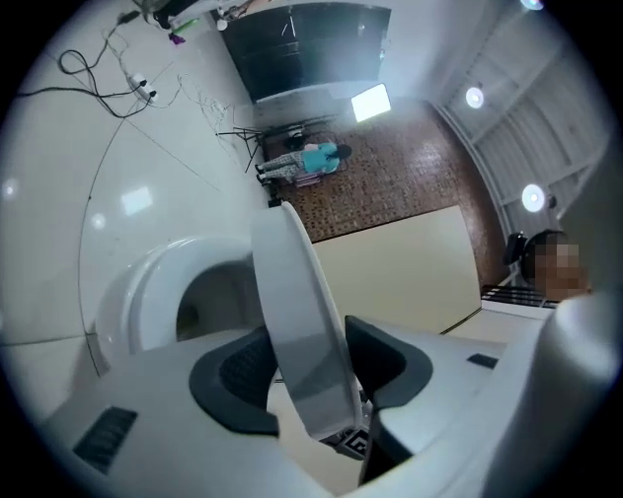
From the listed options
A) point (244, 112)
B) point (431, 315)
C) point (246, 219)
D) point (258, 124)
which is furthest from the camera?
point (258, 124)

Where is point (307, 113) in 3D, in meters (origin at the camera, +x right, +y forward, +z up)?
(-0.083, 2.361, 2.710)

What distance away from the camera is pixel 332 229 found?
243.2 cm

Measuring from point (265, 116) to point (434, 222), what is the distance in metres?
3.552

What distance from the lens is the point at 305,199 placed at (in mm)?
2526

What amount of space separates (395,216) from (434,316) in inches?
77.24

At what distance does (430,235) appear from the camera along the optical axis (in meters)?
0.875

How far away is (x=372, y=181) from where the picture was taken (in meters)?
2.459

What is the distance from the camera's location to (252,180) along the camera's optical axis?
5.886ft

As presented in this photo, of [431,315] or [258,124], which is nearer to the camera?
[431,315]

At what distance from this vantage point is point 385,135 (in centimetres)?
255.4

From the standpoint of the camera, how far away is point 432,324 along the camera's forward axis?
798 mm

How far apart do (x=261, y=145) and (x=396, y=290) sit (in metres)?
3.348

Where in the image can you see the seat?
(142, 283)

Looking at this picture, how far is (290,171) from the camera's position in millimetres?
2098

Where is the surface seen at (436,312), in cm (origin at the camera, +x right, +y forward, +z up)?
(86.3, 80.7, -44.2)

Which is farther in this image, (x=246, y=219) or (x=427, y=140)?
(x=427, y=140)

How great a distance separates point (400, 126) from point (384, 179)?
1742 millimetres
